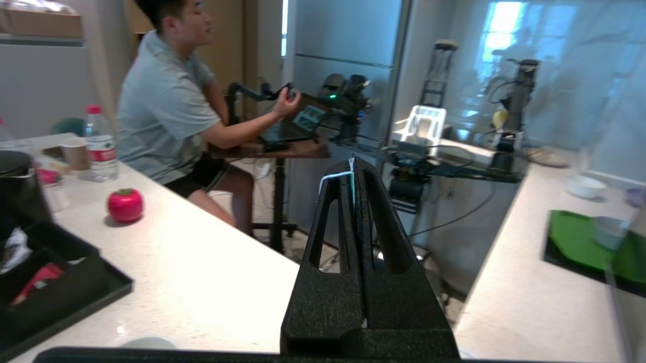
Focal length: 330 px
**Question:** Distance of point (320, 125) from the lens, in centimeters? Round it. Write numbers in words.
**Answer:** One hundred fifty-nine centimetres.

**Question:** Distance of point (479, 27) from the lens, in centimeters? Round it. Write numbers in words.
**Answer:** One hundred seventy-six centimetres.

**Question:** Distance of point (330, 29) from the lens, in centimeters? Round it. Write numbers in words.
**Answer:** One hundred sixty-seven centimetres.

**Question:** Distance of point (491, 16) from the lens, in centimeters? Round it. Write numbers in words.
**Answer:** One hundred seventy-two centimetres.

**Question:** Distance of point (603, 74) from the lens, in centimeters? Round it. Write numbers in words.
**Answer:** One hundred fifty-seven centimetres.

**Question:** Distance of point (391, 29) from the lens, in centimeters? Round it. Write numbers in words.
**Answer:** One hundred fifty centimetres.

**Question:** From point (479, 27), how far is point (603, 74), in centimeters? Round it. Write numbers in words.
**Answer:** Sixty-three centimetres.

